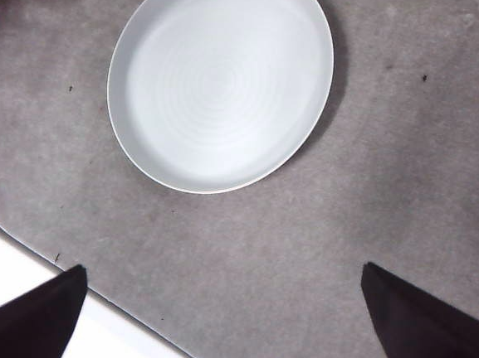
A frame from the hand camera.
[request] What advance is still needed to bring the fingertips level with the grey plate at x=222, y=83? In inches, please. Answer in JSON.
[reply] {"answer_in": 8.1}
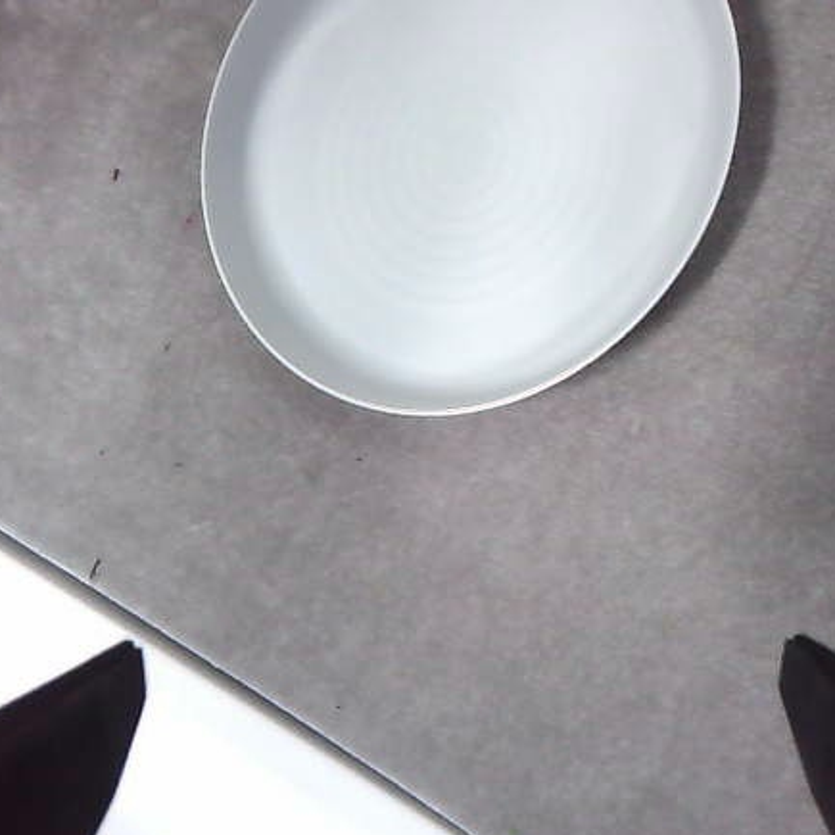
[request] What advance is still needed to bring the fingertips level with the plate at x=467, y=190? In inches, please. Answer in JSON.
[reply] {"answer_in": 7.9}
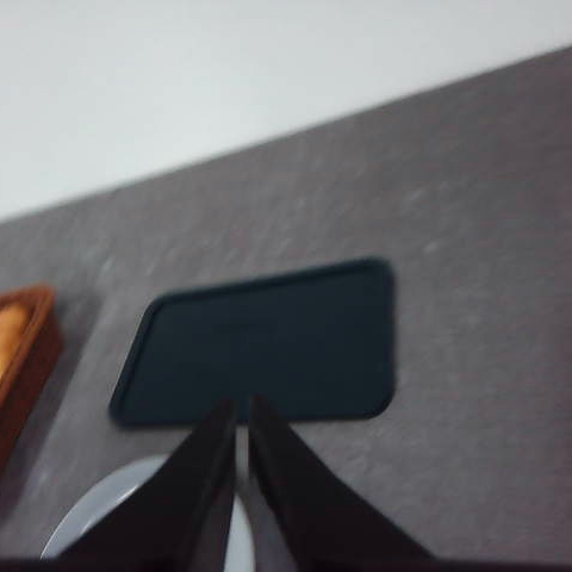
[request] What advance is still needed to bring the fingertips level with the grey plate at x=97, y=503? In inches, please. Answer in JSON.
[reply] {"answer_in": 9.5}
